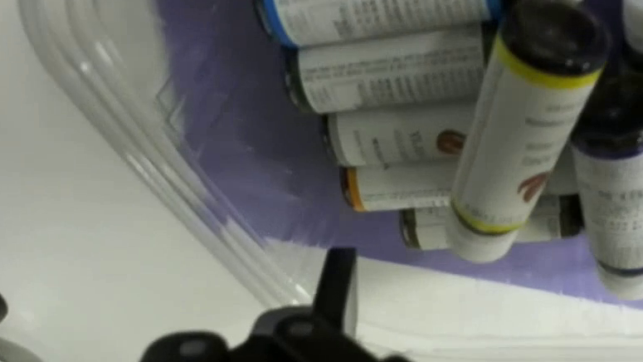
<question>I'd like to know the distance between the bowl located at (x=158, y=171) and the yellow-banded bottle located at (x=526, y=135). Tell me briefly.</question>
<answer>Close to 6.8 in.</answer>
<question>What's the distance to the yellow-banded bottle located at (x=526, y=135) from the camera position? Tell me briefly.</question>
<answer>The depth is 5.4 in.</answer>
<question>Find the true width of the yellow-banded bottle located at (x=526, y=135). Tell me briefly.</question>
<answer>0.9 in, roughly.</answer>
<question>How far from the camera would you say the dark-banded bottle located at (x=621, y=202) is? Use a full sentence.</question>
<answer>The camera is 6.4 in from the dark-banded bottle located at (x=621, y=202).</answer>
